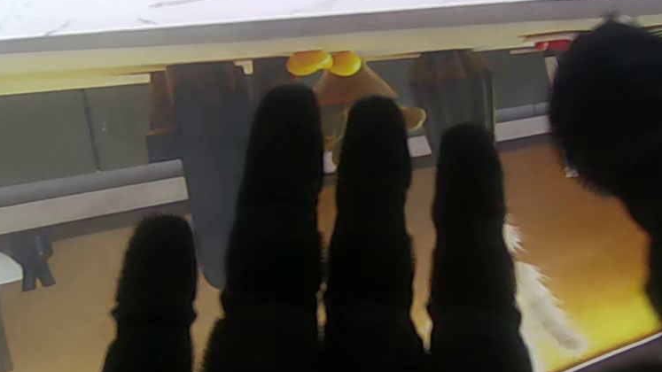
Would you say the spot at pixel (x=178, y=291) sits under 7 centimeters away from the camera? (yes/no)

No

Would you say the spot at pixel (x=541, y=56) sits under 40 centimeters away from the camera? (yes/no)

No

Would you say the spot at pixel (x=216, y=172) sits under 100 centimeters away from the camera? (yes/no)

Yes

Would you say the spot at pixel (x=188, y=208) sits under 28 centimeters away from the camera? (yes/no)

No

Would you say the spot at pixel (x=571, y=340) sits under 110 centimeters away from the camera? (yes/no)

Yes

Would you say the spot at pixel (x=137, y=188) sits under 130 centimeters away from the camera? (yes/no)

Yes

